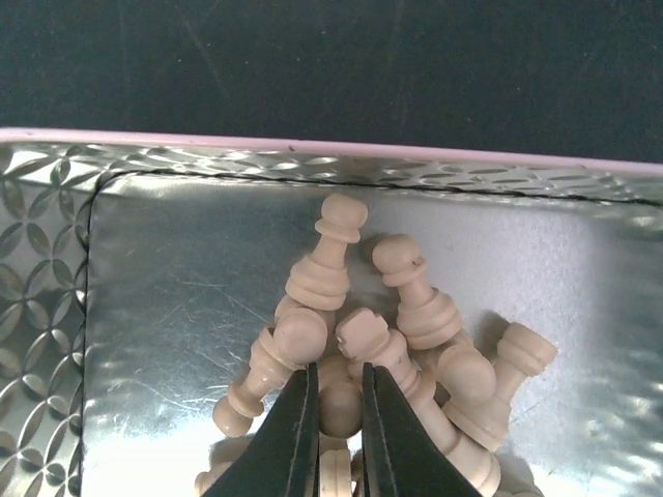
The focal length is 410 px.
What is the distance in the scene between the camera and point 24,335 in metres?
0.091

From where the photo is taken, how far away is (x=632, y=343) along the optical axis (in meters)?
0.113

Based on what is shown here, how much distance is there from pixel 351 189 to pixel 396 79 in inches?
1.36

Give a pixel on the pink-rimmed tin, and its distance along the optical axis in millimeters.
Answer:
(41, 259), 95 millimeters

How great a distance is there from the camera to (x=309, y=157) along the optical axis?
7.4 centimetres

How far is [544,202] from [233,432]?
10.4cm

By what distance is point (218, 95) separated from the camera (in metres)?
0.115

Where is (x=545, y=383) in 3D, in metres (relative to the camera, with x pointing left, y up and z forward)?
(-0.062, -0.038, 0.114)

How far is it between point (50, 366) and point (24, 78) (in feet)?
0.267

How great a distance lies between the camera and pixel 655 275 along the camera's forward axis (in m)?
0.113

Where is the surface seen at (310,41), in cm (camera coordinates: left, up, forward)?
(0.5, 5.9, 11.4)

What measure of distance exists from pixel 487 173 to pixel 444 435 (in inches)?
2.52

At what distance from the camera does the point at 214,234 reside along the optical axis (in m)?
0.112

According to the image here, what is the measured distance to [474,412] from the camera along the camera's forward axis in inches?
3.93

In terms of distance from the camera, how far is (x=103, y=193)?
11.2 cm
